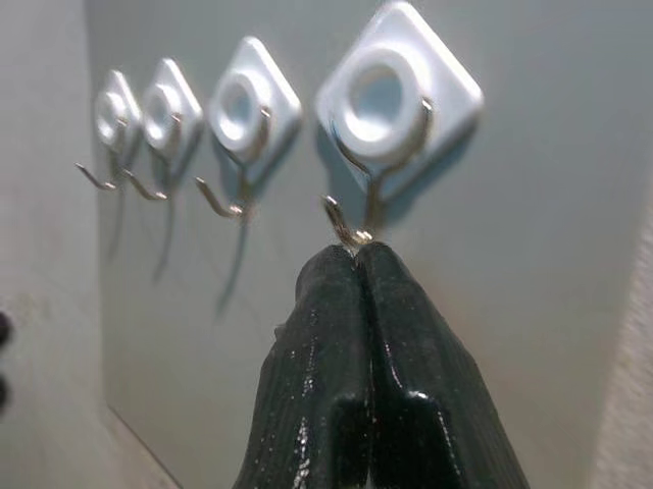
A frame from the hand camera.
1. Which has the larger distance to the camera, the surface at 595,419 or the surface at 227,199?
surface at 227,199
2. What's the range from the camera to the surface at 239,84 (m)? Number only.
0.145
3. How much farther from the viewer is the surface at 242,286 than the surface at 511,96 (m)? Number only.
0.072
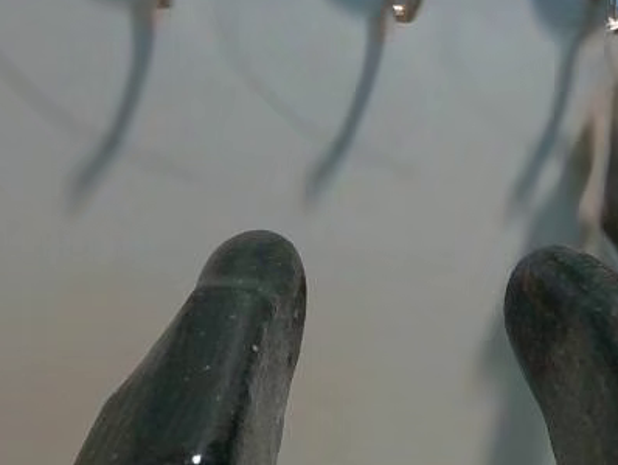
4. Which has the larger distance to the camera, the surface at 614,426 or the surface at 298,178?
surface at 298,178
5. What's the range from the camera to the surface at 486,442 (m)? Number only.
0.213
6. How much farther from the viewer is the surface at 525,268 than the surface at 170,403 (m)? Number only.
0.032
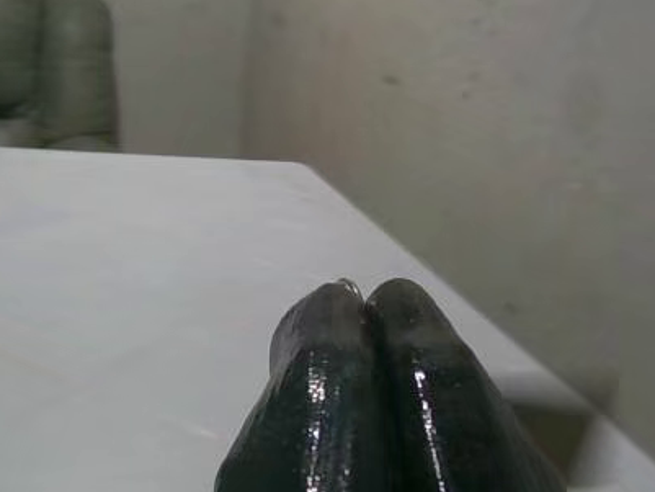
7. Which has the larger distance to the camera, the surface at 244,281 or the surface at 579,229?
surface at 579,229
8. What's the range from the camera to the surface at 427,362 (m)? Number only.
0.073
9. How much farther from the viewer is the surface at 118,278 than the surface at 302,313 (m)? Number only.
0.375
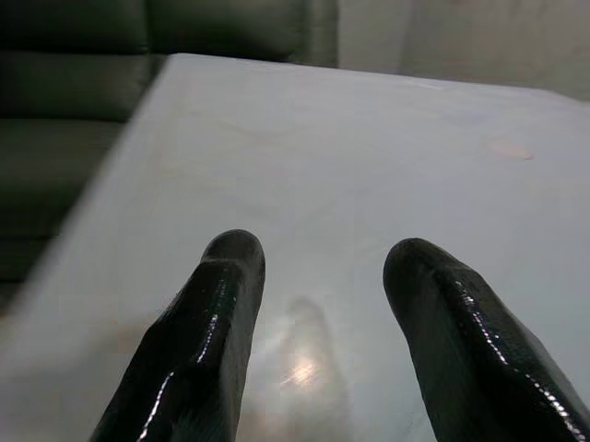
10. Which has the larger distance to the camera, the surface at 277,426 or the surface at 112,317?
surface at 112,317
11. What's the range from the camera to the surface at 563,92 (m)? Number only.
0.890
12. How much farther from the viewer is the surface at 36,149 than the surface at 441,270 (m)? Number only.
0.859
